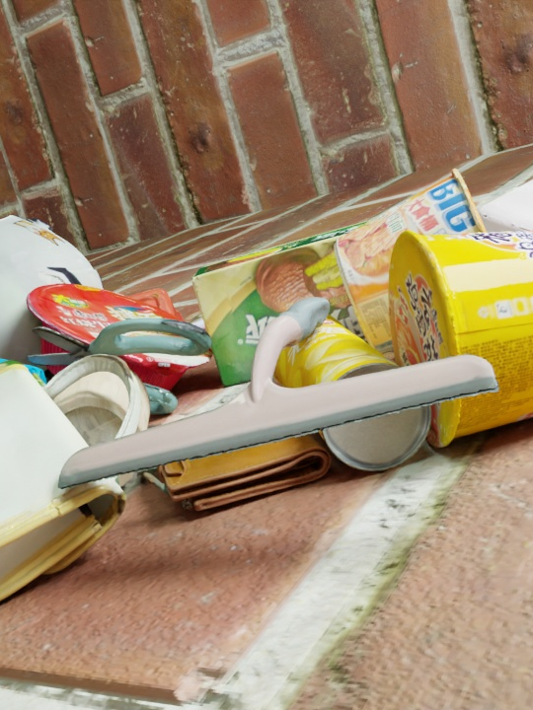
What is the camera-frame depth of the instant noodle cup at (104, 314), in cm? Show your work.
Opposite edges: (26, 304), (208, 358)
Real span parallel to the image plane ≈ 19.0 cm
Apparent span = √((208 − 26)² + (358 − 304)²) = 190 px
Focal length ≈ 910 px
Depth = focal length × real span / apparent span = 910 × 19.0 / 190 = 91.0 cm
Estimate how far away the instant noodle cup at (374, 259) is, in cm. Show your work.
Opposite edges: (350, 303), (483, 223)
Real span parallel to the image plane ≈ 12.7 cm
Apparent span = √((483 − 350)² + (303 − 223)²) = 155 px
Depth = focal length × real span / apparent span = 910 × 12.7 / 155 = 74.6 cm
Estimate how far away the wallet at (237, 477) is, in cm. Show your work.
Opposite edges: (161, 489), (330, 455)
Real span parallel to the image plane ≈ 12.1 cm
Apparent span = √((330 − 161)² + (489 − 455)²) = 172 px
Depth = focal length × real span / apparent span = 910 × 12.1 / 172 = 64.0 cm
